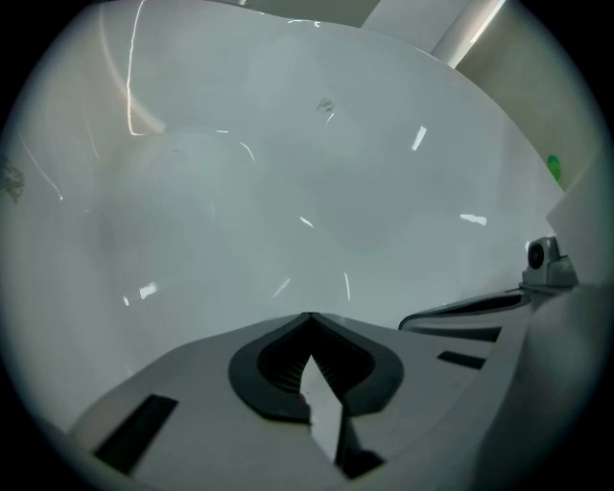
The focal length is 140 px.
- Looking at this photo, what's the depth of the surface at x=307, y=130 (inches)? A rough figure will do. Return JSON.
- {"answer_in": 11}
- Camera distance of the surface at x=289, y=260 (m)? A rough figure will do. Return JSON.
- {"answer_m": 0.25}
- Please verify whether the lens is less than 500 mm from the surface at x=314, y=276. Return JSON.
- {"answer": true}
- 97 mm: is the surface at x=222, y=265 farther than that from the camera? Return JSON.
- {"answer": true}
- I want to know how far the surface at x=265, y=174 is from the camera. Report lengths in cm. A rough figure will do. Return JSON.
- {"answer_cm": 29}
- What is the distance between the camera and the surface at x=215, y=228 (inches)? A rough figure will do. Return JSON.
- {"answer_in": 9}
